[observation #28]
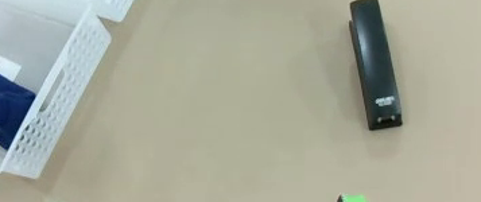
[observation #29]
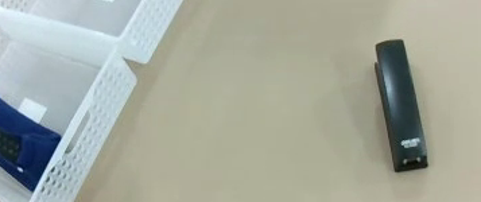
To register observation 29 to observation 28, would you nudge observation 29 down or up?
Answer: up
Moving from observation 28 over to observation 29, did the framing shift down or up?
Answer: up
